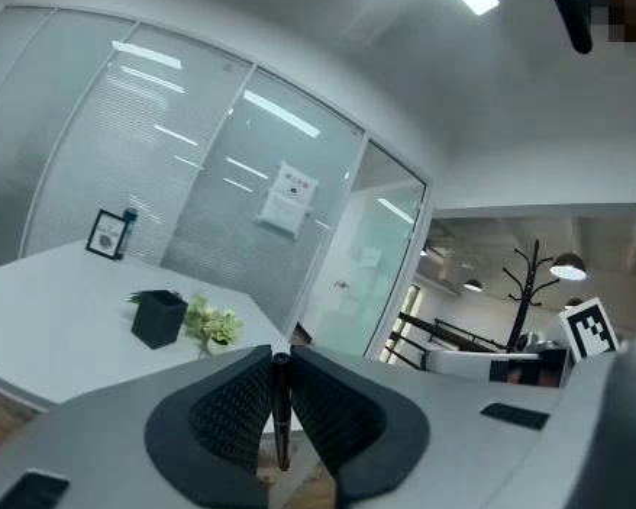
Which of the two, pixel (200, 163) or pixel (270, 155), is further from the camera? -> pixel (270, 155)
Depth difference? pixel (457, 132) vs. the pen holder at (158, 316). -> approx. 6.5 feet
